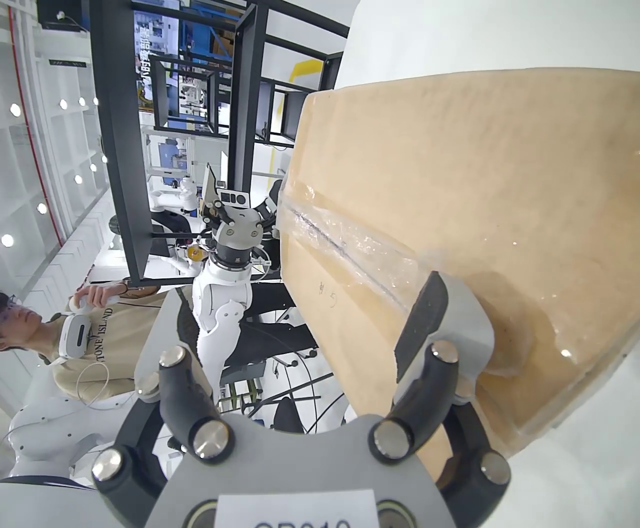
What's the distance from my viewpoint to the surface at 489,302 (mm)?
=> 97
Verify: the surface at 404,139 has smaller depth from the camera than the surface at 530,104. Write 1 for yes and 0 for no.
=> 0
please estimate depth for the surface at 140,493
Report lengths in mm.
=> 57
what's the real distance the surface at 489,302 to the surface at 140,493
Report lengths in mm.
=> 129
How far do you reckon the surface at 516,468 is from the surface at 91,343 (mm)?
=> 1113
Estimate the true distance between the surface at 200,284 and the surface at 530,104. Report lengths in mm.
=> 453
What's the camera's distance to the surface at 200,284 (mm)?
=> 425
